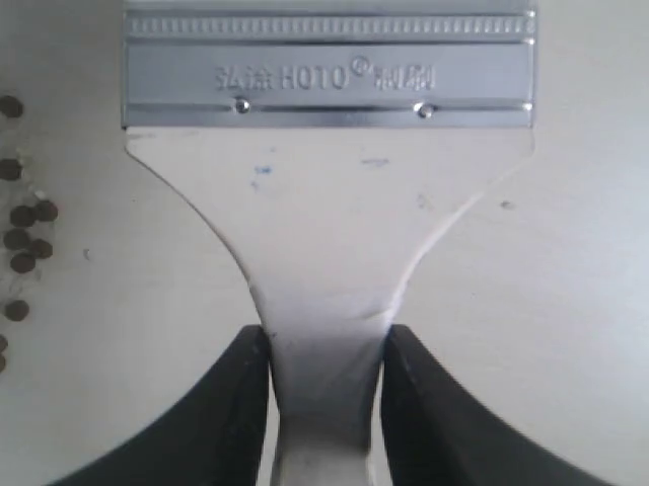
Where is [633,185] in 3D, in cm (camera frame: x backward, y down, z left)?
(-19.9, -1.5, -12.2)

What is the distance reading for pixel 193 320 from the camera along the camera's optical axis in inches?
7.59

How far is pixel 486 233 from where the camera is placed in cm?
19.7

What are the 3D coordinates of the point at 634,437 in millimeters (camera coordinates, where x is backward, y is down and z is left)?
(-222, 95, -137)

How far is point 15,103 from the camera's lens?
0.171m

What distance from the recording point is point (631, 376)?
216 millimetres

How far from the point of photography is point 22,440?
19.6 centimetres

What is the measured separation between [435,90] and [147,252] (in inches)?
5.07

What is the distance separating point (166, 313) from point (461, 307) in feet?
0.381

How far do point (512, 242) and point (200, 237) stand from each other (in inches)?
4.78

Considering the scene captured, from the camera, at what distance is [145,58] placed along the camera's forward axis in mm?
96

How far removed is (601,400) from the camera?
0.217 m

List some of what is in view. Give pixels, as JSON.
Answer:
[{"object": "paint brush", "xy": [326, 223]}, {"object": "silver ferrule", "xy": [326, 71]}]

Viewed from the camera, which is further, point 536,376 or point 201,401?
point 536,376

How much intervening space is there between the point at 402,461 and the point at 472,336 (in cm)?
12.6

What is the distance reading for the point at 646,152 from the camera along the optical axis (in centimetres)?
19.7

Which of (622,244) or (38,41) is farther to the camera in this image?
(622,244)

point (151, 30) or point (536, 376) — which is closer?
point (151, 30)
